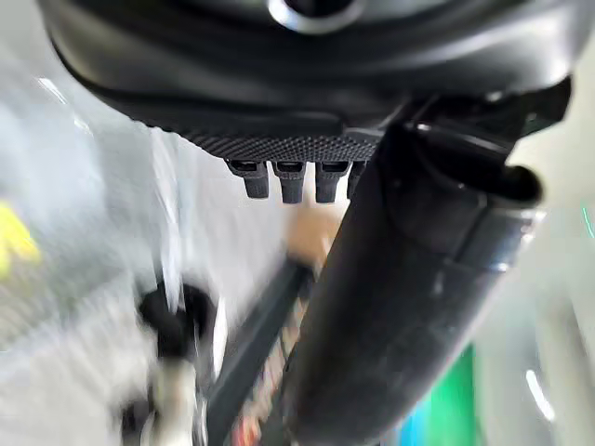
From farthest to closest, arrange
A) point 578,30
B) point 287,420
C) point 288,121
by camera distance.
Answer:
point 287,420 → point 288,121 → point 578,30

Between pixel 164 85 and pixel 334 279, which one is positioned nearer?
pixel 164 85

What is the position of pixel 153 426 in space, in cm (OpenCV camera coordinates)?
(-18.9, 23.0, 33.3)

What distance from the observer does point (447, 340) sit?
0.205 ft

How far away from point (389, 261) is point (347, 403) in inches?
1.80

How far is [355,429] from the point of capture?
0.274ft

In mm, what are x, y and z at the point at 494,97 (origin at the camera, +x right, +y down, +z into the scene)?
(32, -24, 50)

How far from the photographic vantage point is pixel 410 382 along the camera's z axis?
70mm

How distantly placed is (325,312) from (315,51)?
0.196ft

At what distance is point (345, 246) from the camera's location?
70 millimetres

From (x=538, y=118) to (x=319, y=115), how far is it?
0.131 feet

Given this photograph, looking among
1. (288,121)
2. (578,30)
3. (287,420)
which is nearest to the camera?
(578,30)

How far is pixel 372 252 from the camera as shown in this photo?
63 mm

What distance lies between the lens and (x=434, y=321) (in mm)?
61

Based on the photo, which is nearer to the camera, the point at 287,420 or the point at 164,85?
the point at 164,85

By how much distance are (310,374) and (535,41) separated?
89 millimetres

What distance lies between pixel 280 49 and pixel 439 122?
0.103 feet

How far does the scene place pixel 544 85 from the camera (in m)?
0.048

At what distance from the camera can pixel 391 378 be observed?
0.231 ft

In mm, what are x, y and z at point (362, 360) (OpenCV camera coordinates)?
(13, 32, 71)

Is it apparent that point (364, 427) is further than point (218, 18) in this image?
Yes

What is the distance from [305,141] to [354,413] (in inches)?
3.03

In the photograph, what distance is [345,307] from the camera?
7.1 centimetres
